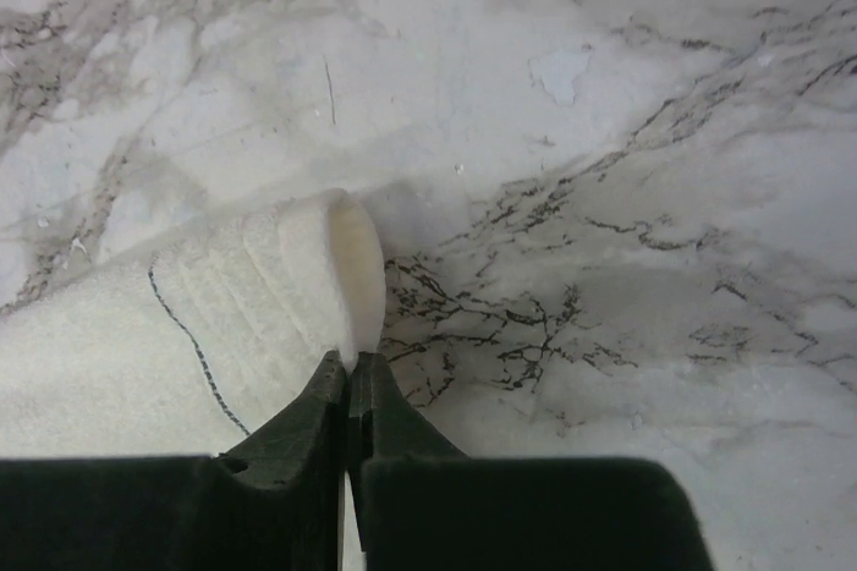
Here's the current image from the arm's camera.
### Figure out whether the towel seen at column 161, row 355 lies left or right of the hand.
left

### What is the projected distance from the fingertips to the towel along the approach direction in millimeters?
27 millimetres

